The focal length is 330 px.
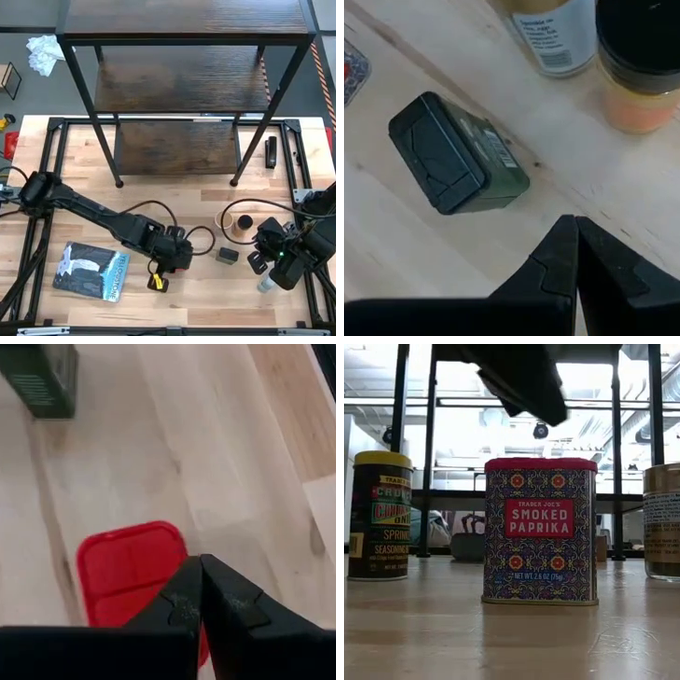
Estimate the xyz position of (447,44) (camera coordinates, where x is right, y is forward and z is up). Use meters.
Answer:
(-0.049, 0.258, 0.094)

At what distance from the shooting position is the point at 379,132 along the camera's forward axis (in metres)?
0.27

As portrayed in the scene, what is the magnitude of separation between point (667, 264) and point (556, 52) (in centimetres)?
14.8

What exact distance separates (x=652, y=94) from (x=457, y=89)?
0.16 meters

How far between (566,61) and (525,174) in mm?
80

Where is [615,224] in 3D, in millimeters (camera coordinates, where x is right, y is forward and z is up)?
(69, 213, -38)

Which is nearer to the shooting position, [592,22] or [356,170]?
[592,22]

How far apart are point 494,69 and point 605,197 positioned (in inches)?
4.81

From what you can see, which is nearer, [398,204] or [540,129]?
[540,129]

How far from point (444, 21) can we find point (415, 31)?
2.5cm

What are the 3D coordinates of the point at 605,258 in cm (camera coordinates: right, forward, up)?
(2.1, 7.1, -2.0)

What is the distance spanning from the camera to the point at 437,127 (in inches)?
6.47

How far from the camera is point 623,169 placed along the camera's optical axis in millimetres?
213

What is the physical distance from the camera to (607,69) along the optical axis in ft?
0.42

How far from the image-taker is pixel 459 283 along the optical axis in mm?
242

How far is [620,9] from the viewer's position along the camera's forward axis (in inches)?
4.43

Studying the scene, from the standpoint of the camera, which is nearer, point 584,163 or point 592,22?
point 592,22

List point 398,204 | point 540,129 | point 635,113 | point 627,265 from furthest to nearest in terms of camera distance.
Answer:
point 398,204
point 540,129
point 635,113
point 627,265

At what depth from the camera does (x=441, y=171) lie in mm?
163

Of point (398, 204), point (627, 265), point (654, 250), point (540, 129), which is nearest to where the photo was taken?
point (627, 265)

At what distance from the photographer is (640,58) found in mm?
109

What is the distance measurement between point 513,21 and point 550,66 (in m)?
0.05

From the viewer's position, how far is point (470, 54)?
9.92 inches
